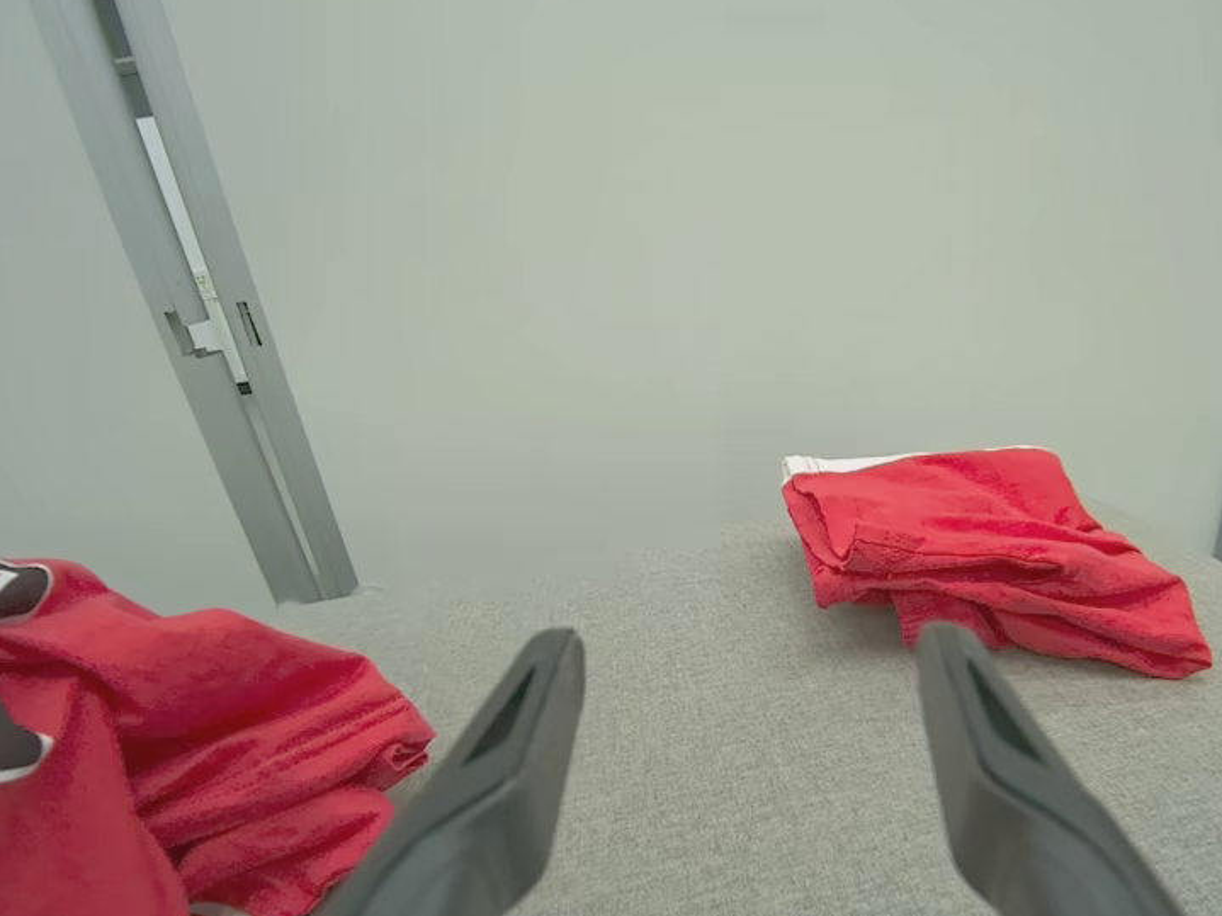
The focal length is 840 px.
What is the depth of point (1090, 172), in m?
0.75
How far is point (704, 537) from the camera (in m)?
0.49
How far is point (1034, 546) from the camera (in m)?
0.33
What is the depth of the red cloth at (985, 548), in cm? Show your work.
Physical span ≈ 15.7 cm
Opposite edges: (796, 524), (1165, 571)
Span in the image = √((1165 - 796)² + (571 - 524)²) = 372 px
Depth = focal length · physical span / span in the image = 840 · 15.7 / 372 = 35.5 cm
